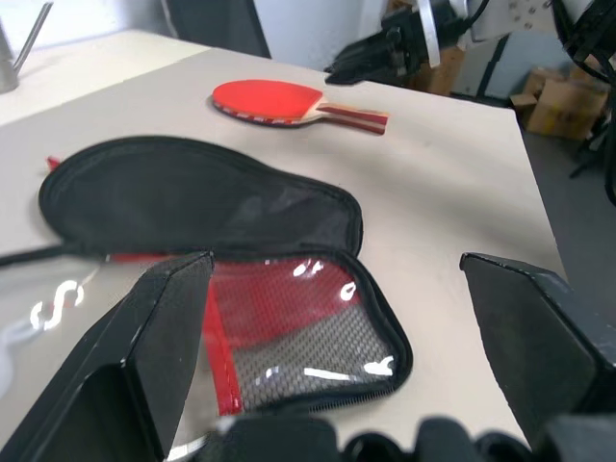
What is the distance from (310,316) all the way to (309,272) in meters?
0.037

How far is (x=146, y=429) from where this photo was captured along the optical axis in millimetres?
65

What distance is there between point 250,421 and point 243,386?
0.167 meters

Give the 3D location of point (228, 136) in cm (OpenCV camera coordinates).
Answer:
(-10.0, -12.0, 46.8)

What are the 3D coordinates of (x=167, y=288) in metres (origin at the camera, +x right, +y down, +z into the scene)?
(-0.027, 0.011, 0.073)

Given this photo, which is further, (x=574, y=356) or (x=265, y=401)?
(x=265, y=401)

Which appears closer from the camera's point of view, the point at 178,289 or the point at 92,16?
the point at 178,289

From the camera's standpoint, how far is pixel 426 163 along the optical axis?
0.457 metres

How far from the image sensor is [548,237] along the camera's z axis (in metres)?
0.362

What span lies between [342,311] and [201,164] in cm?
22.6

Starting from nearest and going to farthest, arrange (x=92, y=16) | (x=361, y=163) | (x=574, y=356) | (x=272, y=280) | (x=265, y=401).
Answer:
(x=574, y=356)
(x=265, y=401)
(x=272, y=280)
(x=361, y=163)
(x=92, y=16)

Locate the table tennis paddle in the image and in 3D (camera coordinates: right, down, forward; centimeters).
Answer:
[280, 101], at (-4.2, -19.3, 55.6)

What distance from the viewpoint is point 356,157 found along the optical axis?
0.450 m

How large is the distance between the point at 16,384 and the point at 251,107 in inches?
16.73

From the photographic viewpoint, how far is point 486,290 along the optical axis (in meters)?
0.092

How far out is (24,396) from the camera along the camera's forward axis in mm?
196

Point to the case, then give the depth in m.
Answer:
[193,206], 0.331 m

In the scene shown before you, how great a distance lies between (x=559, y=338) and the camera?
2.56 inches

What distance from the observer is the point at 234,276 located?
0.259 metres
